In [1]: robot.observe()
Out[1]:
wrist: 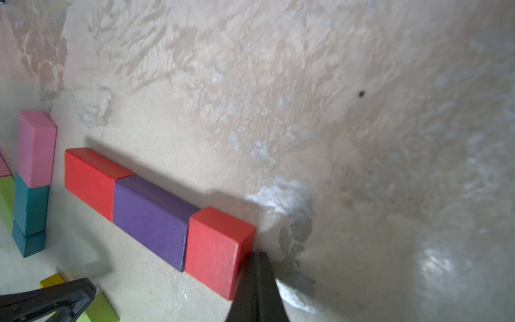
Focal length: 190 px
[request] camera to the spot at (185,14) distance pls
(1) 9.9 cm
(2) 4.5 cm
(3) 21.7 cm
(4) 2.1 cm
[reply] (1)
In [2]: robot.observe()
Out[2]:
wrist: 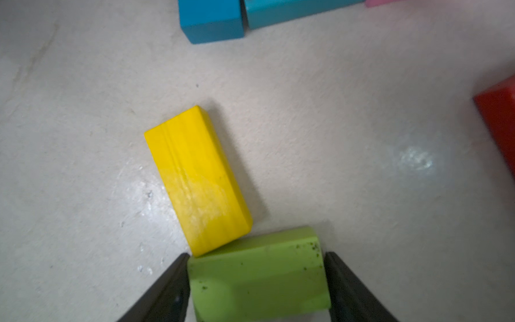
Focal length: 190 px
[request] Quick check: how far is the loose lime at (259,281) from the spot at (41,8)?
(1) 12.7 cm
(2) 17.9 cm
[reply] (2)
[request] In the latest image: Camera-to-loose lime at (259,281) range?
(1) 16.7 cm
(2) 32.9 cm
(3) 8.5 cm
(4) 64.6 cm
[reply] (3)
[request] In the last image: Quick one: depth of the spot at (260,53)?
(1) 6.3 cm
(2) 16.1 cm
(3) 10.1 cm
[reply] (3)
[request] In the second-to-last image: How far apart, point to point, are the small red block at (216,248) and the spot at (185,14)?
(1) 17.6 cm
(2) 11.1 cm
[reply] (2)
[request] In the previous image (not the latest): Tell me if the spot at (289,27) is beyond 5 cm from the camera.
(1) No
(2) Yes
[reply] (2)
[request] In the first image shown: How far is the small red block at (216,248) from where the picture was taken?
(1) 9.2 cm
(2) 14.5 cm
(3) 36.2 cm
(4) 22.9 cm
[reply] (1)
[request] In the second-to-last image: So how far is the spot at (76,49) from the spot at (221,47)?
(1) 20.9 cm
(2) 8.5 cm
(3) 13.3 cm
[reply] (3)
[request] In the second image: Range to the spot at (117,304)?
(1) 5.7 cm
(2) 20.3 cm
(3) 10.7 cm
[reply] (3)
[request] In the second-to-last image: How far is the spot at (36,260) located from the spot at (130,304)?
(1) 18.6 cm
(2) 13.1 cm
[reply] (1)
